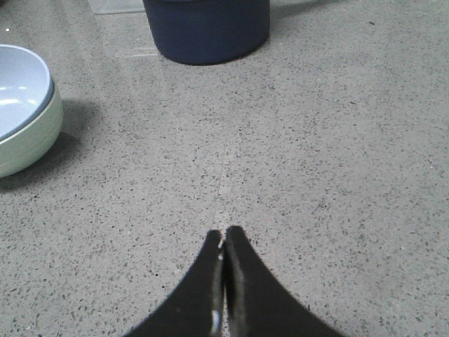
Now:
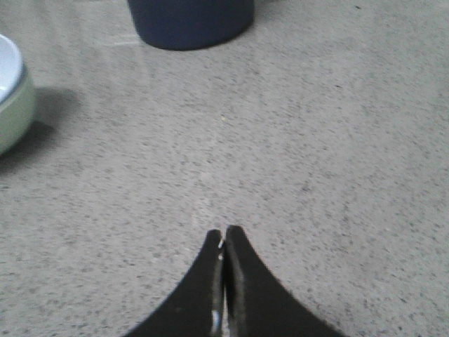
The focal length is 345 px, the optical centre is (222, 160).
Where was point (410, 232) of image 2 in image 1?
[424, 251]
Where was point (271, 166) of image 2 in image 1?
[288, 181]
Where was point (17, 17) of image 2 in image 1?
[40, 28]
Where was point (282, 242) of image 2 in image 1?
[299, 258]
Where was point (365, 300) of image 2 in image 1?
[380, 318]
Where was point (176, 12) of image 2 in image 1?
[196, 29]
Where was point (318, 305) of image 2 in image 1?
[335, 320]
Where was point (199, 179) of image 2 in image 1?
[218, 193]
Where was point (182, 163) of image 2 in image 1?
[202, 177]
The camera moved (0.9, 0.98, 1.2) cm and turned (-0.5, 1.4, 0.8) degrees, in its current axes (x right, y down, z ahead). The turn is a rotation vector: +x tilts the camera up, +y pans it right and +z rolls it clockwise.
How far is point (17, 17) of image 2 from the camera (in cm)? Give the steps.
Match in image 1: (40, 28)
Lens distortion: small
With the camera's turn undone = (40, 28) rotated by (0.5, -1.4, -0.8) degrees = (27, 25)
Shift in x = 27 - 17 = 10 px
Pixels from centre = 27 - 222 = -195 px
Depth = (focal length * move right - pixels from centre * move ahead) / shift = (345 * 0.9 - (-195) * 1.2) / 10 = (310.5 - (-234)) / 10 = 544.5 / 10 = 54.5 cm
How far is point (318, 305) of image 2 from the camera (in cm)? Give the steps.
Match in image 1: (335, 320)
Lens distortion: small
With the camera's turn undone = (335, 320) rotated by (0.5, -1.4, -0.8) degrees = (327, 314)
Shift in x = 327 - 318 = 9 px, too small to triangulate
Depth by eye ≈ 20.1 cm
